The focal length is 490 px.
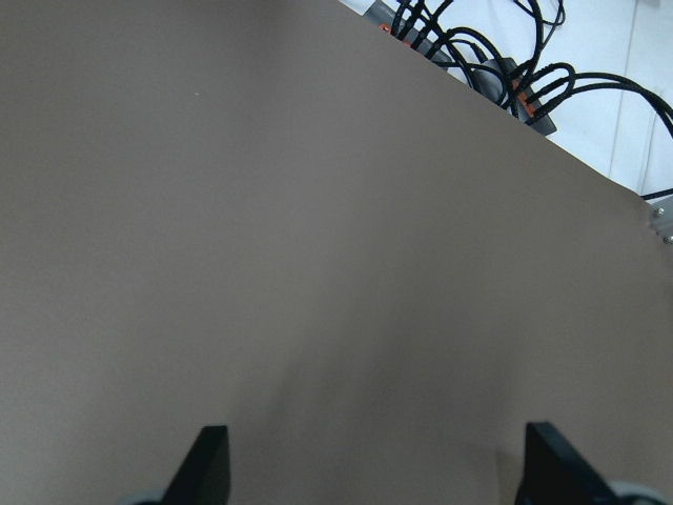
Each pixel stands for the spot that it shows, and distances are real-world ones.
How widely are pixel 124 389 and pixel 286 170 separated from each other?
0.160 metres

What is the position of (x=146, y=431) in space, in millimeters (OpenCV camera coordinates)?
(-94, 87, 241)

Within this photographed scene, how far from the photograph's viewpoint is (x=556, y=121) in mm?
539

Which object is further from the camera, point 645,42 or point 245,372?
point 645,42

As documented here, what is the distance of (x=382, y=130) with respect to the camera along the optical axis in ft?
1.160

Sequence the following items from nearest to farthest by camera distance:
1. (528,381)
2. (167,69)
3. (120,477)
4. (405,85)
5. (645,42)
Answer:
(120,477), (167,69), (528,381), (405,85), (645,42)

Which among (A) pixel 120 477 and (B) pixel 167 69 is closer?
(A) pixel 120 477

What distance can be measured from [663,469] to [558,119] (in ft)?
1.176

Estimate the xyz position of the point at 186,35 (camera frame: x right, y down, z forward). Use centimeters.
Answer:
(-9.8, -14.3, 31.9)

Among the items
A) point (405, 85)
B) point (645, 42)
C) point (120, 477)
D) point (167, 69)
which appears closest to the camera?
point (120, 477)

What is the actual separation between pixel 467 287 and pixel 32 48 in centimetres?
31.0

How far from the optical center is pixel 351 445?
278mm

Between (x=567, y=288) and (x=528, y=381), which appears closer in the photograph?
(x=528, y=381)

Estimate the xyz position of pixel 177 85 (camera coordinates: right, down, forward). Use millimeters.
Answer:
(-100, -106, 307)

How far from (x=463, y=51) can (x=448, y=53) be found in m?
0.051

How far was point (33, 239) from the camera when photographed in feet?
0.829

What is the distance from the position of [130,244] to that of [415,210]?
18.7cm

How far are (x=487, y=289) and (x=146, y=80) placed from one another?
265 millimetres

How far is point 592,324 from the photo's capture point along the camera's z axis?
37.6 cm

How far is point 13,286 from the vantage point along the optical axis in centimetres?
24.2

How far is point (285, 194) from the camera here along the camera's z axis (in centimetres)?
31.3

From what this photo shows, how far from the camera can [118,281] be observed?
0.261 meters

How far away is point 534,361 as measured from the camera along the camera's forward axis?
34.5 centimetres
